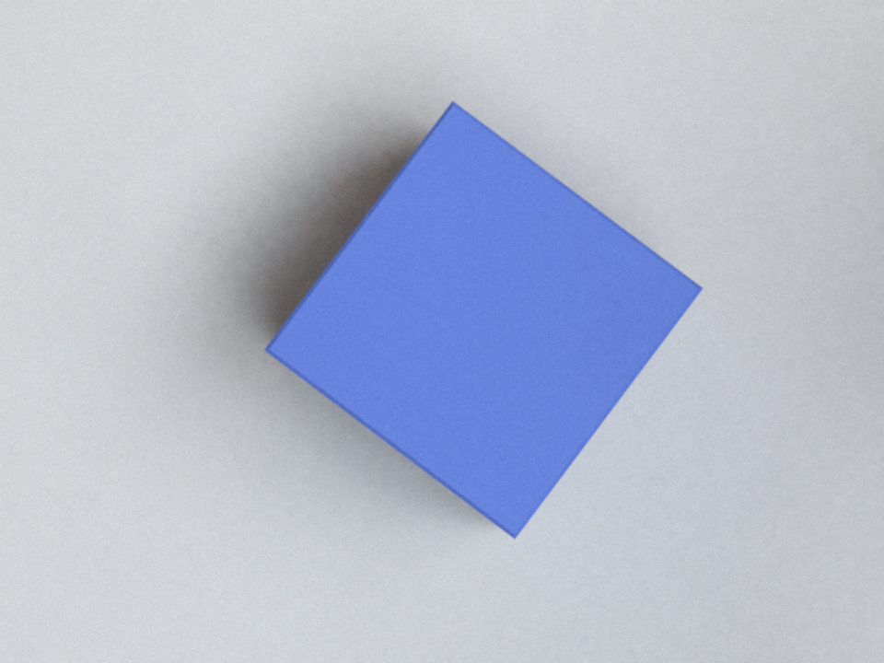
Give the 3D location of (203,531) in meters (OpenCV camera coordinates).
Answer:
(-0.049, 0.041, 0.496)

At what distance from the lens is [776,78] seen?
500 mm

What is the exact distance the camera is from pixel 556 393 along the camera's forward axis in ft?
1.44

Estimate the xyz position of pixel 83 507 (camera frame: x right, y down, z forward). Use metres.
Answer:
(-0.073, 0.036, 0.496)

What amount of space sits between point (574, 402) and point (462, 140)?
5.2cm

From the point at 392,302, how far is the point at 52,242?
3.64 inches

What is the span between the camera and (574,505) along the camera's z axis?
49.6 centimetres

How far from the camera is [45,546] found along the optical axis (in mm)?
496

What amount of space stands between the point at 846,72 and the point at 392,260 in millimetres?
116

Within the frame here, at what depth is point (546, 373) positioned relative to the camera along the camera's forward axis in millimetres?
440

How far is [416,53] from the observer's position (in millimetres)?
500

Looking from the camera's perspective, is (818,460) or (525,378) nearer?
(525,378)

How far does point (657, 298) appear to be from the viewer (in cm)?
44.1

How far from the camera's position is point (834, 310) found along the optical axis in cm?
49.8

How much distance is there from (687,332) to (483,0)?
0.263ft

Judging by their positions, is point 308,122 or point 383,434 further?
point 308,122

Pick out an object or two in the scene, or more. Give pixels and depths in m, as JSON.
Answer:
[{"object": "cube", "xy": [483, 319], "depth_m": 0.441}]
